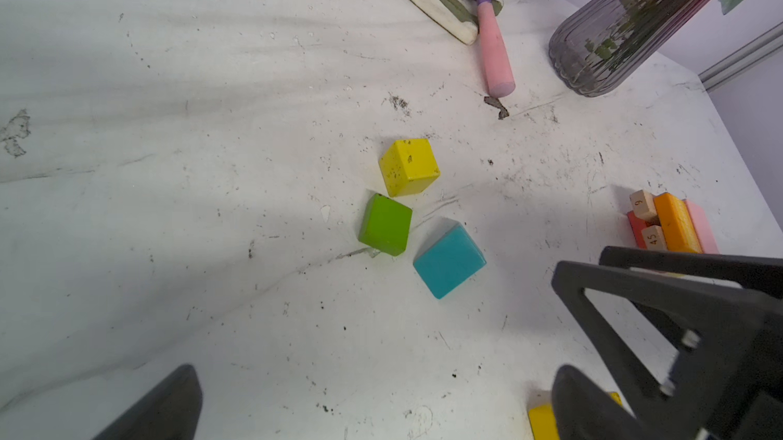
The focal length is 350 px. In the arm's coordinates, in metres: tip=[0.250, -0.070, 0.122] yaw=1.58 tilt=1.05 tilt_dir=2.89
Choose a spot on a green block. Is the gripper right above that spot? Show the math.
Green block: pixel (384, 233)
Going straight down, the gripper lands at: (289, 398)
Offset right in the image ≈ 0.047 m
Offset up in the image ≈ 0.087 m
Image right, in the arm's axes = (cos(yaw), sin(yaw)) = (cos(1.58), sin(1.58)) = (-0.009, 1.000)
Image up, in the arm's axes = (-sin(yaw), cos(yaw)) = (-1.000, -0.009)
Move = offset right × image right + offset up × image up = 0.047 × (-0.009, 1.000) + 0.087 × (-1.000, -0.009) = (-0.087, 0.046) m
New position = tip + move = (0.250, -0.070) + (-0.087, 0.046) = (0.163, -0.024) m
Distance to move = √((-0.087)² + 0.046²) = 0.098 m
Lined up (within 0.02 m)? 0.098 ≥ 0.02, so no
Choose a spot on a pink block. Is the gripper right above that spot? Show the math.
Pink block: pixel (699, 218)
Going straight down, the gripper lands at: (289, 398)
Offset right in the image ≈ 0.394 m
Offset up in the image ≈ 0.149 m
Image right, in the arm's axes = (cos(yaw), sin(yaw)) = (cos(1.58), sin(1.58)) = (-0.009, 1.000)
Image up, in the arm's axes = (-sin(yaw), cos(yaw)) = (-1.000, -0.009)
Move = offset right × image right + offset up × image up = 0.394 × (-0.009, 1.000) + 0.149 × (-1.000, -0.009) = (-0.153, 0.393) m
New position = tip + move = (0.250, -0.070) + (-0.153, 0.393) = (0.097, 0.323) m
Distance to move = √((-0.153)² + 0.393²) = 0.422 m
Lined up (within 0.02 m)? 0.422 ≥ 0.02, so no
